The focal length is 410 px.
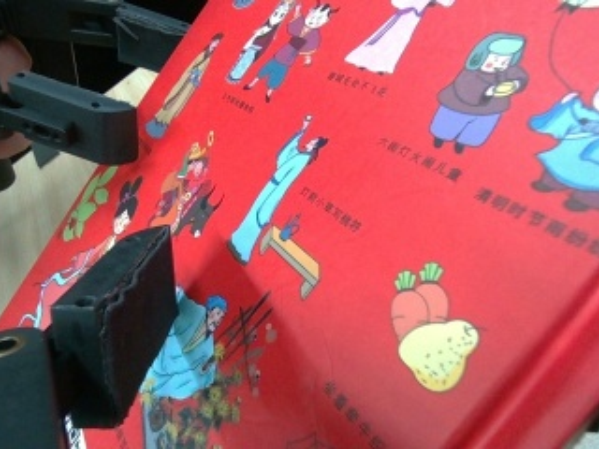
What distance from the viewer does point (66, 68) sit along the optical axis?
0.191 metres

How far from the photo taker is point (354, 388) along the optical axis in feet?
0.201

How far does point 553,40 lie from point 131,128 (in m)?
0.118

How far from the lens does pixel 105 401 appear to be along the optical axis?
63mm

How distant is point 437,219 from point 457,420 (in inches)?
1.10

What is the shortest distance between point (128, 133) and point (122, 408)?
95 millimetres

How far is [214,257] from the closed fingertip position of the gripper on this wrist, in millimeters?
31

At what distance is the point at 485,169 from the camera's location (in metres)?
0.062

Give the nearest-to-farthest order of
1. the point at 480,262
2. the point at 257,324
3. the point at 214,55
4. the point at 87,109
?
the point at 480,262 < the point at 257,324 < the point at 87,109 < the point at 214,55

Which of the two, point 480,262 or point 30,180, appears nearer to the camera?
point 480,262

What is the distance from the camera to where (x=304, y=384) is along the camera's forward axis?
6.7 centimetres

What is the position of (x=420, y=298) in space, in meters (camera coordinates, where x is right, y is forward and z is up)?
(0.018, 0.060, -0.011)

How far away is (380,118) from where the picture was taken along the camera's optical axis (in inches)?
3.16

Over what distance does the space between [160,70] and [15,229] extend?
0.628 feet

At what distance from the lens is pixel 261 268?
0.083 metres

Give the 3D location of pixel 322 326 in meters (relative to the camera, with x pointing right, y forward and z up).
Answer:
(0.004, 0.068, -0.017)

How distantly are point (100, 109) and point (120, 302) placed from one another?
0.274 feet

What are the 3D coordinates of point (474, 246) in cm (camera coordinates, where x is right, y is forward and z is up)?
(2.5, 5.8, -0.3)

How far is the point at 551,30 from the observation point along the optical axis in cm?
6.4

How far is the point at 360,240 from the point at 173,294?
43 mm

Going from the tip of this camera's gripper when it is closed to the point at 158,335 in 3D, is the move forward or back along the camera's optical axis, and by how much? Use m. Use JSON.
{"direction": "back", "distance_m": 0.032}

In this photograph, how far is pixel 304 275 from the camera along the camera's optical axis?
75 mm

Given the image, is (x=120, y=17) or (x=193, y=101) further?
(x=120, y=17)

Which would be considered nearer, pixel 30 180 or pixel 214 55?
pixel 214 55

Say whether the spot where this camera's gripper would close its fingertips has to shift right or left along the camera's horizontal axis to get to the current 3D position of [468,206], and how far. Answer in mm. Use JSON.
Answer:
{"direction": "right", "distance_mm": 21}

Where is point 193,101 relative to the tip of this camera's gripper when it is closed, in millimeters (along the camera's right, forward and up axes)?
(-42, 29, 50)

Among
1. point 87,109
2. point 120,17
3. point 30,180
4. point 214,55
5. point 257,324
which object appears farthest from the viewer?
point 30,180
